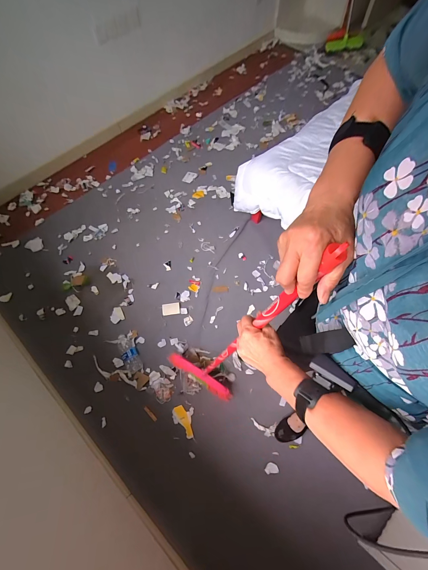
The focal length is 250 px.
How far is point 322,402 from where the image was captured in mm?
321

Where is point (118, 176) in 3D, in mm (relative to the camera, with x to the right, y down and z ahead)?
(-680, -761, 1863)

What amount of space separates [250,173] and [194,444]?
135.5 cm

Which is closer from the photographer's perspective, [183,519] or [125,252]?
[183,519]

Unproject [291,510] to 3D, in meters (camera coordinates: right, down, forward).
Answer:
(0.345, 1.007, 0.983)

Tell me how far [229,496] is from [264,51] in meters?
3.075

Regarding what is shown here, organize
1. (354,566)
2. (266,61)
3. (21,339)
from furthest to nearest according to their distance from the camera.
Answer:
(266,61), (21,339), (354,566)

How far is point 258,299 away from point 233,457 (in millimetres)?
798

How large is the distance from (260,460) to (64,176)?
7.189 feet

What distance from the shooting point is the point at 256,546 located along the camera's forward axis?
933 mm

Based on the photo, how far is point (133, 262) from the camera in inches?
60.61

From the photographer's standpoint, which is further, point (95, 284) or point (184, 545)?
point (95, 284)

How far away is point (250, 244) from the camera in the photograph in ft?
5.073

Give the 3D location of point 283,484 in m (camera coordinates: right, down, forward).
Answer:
(0.316, 0.907, 1.013)

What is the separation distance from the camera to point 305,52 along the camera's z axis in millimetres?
2166

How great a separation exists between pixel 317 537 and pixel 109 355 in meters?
1.274

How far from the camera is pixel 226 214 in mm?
1652

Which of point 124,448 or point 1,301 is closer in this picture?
point 124,448

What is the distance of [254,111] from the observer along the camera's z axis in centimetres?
196.2

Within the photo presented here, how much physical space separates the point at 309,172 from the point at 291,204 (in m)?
0.156

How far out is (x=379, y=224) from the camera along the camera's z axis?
0.217 m

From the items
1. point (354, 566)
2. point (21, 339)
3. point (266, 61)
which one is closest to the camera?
point (354, 566)

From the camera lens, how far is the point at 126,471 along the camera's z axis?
0.992 m
